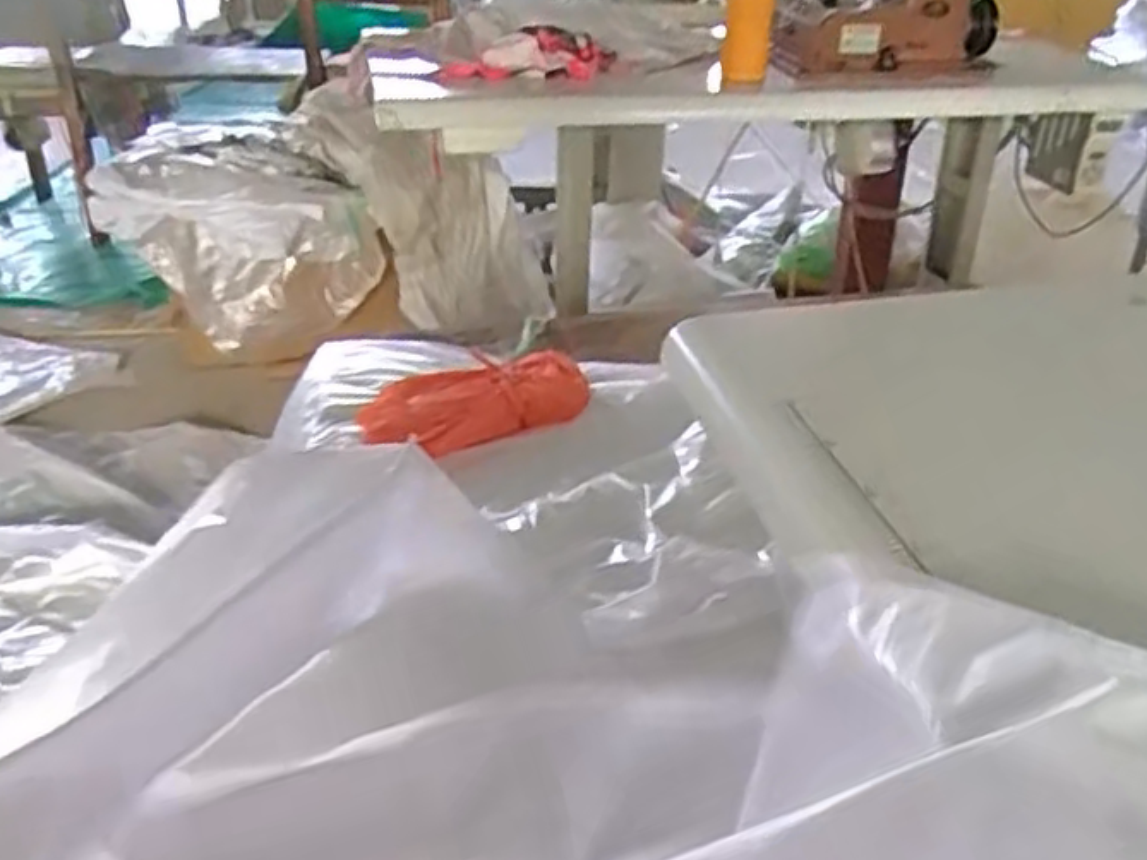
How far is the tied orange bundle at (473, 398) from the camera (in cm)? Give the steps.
Edge pixels: (359, 433), (585, 376)
Actual size: about 25.1 cm
Size in the image = sqrt((585 - 359)^2 + (433 - 376)^2) = 233 px
Focal length: about 1030 px
Depth = focal length * actual size / size in the image = 1030 * 25.1 / 233 = 111.0 cm
